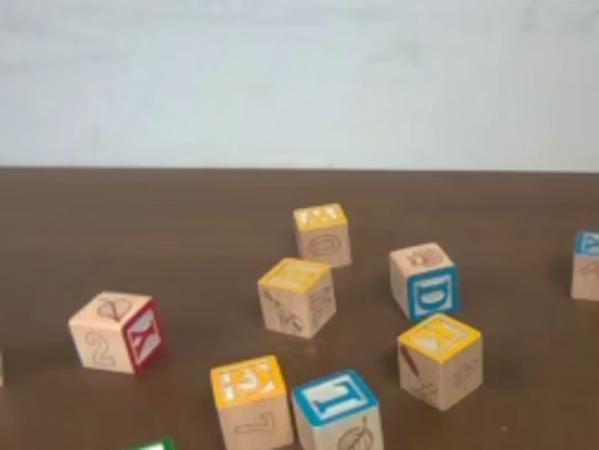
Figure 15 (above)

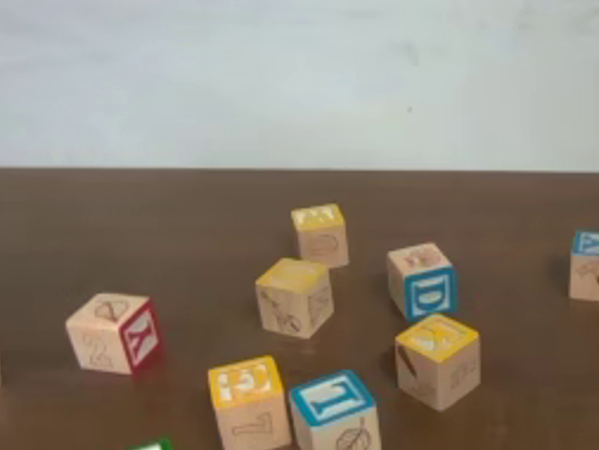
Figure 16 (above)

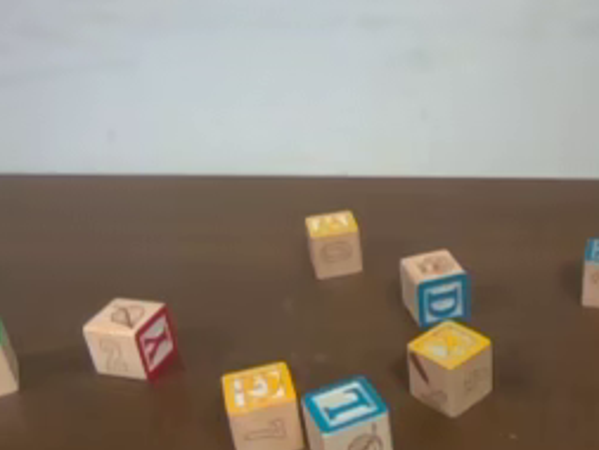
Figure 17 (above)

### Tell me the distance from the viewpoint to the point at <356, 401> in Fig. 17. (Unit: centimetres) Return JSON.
{"estimate_cm": 33.6}

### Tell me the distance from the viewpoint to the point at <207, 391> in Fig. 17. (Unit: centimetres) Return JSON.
{"estimate_cm": 41.1}

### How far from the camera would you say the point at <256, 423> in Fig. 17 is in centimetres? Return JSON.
{"estimate_cm": 34.9}

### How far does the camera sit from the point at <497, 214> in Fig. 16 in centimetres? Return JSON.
{"estimate_cm": 54.6}

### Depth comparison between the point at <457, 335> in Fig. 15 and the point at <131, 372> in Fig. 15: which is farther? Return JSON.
{"estimate": "point at <131, 372> in Fig. 15"}

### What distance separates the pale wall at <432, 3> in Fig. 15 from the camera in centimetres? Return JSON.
{"estimate_cm": 56.9}

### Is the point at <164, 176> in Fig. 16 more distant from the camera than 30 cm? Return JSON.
{"estimate": true}

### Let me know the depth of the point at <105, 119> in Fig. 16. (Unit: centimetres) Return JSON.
{"estimate_cm": 68.5}

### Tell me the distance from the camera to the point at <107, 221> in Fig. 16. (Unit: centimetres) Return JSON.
{"estimate_cm": 60.6}

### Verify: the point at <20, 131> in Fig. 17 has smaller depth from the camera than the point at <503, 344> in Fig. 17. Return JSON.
{"estimate": false}

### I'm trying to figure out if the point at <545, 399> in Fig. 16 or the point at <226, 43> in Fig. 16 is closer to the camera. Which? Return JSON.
{"estimate": "point at <545, 399> in Fig. 16"}

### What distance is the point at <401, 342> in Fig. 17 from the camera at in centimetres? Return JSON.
{"estimate_cm": 42.6}

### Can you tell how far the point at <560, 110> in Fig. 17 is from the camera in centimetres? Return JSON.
{"estimate_cm": 57.8}

